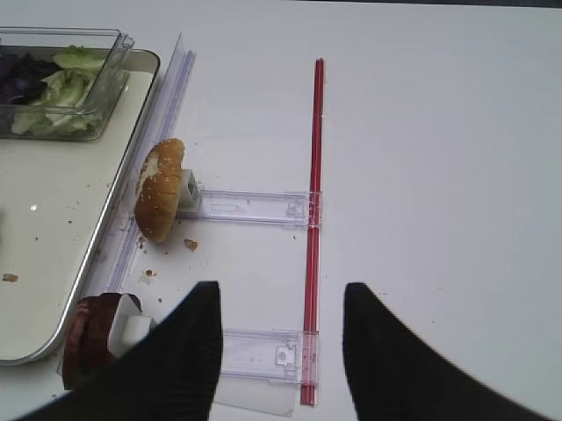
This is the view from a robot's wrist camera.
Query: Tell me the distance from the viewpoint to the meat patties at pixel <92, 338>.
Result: Measured from the camera, the meat patties at pixel <92, 338> are 28.1 centimeters away.
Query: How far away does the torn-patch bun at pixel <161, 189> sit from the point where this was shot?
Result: From the lens, the torn-patch bun at pixel <161, 189> is about 33.4 centimeters away.
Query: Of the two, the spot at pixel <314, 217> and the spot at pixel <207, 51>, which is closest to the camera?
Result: The spot at pixel <314, 217> and the spot at pixel <207, 51> differ in depth, and the closer of them is the spot at pixel <314, 217>.
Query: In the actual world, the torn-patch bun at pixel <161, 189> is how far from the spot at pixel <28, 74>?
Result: As the crow flies, the torn-patch bun at pixel <161, 189> to the spot at pixel <28, 74> is 28.9 centimeters.
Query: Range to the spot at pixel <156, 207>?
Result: The spot at pixel <156, 207> has a depth from the camera of 33.7 centimeters.
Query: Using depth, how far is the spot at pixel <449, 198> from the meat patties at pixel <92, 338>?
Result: The 3D distance between the spot at pixel <449, 198> and the meat patties at pixel <92, 338> comes to 32.6 centimeters.
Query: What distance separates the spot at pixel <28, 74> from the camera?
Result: The camera is separated from the spot at pixel <28, 74> by 49.6 centimeters.
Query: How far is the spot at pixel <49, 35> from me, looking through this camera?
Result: The distance between the camera and the spot at pixel <49, 35> comes out to 51.1 centimeters.
